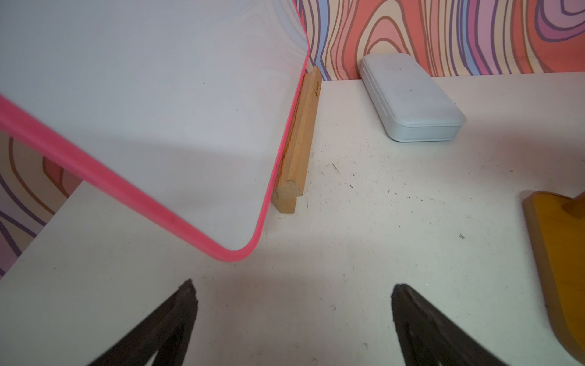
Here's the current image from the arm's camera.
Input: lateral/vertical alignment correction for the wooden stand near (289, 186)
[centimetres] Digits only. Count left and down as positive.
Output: (0.3, -1.2)
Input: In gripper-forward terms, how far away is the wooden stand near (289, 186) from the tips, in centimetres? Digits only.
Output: 7.8
